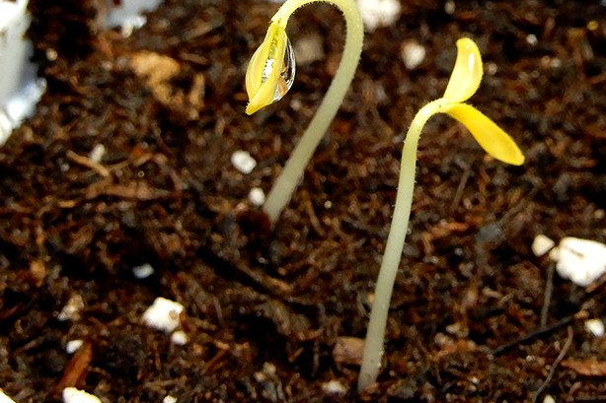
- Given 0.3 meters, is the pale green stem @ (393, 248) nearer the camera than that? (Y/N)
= Y.
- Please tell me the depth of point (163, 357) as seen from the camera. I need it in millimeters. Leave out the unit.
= 119
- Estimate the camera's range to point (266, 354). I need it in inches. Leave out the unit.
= 4.8
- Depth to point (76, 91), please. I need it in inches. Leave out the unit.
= 5.4
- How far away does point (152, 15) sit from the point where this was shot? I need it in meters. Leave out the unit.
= 0.148
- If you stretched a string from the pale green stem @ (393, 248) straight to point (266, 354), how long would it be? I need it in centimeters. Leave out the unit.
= 2.0
